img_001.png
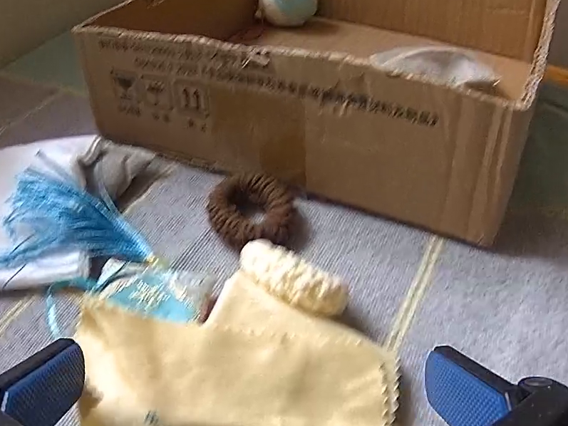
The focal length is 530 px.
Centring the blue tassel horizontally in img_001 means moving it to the right.
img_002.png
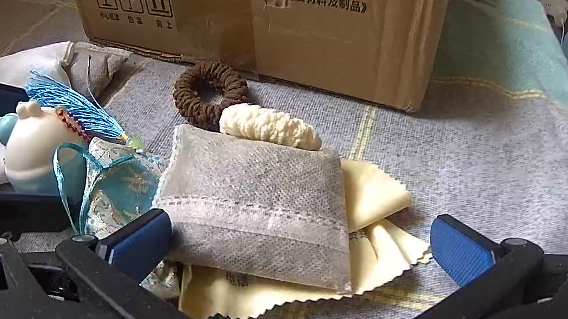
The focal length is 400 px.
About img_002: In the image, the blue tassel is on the left.
